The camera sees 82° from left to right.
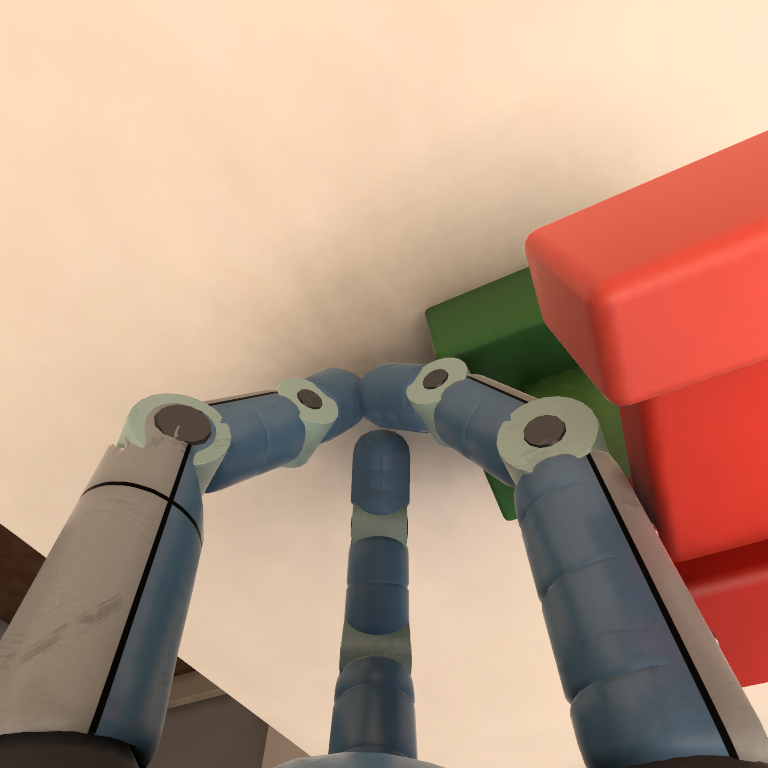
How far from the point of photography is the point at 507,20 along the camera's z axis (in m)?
0.105

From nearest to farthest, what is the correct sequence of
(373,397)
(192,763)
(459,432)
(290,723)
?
(459,432) → (373,397) → (290,723) → (192,763)

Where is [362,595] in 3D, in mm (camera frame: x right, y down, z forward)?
(-6, 56, 118)

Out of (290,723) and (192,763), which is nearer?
(290,723)

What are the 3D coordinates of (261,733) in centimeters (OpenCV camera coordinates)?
(-39.3, 112.1, 141.2)

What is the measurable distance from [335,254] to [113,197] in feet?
0.208

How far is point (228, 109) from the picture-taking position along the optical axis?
0.113 meters

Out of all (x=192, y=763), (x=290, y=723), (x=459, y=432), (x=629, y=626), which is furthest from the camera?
(x=192, y=763)

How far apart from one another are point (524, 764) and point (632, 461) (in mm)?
407

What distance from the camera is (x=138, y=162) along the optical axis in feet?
0.392

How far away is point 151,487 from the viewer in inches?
2.56

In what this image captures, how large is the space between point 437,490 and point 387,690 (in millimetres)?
92

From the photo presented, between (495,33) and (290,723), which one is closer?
(495,33)

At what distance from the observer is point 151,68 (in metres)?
0.109

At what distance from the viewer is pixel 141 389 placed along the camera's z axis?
0.516 ft

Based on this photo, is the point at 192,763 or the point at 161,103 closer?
the point at 161,103

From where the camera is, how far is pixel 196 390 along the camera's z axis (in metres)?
0.158

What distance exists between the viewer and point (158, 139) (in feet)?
0.383

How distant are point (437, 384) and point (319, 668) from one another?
0.778 feet

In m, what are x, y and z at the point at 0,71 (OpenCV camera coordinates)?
(-0.094, -0.077, 0.108)

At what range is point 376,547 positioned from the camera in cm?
12.3

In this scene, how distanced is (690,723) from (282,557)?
189 mm

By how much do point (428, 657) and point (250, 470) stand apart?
0.744ft
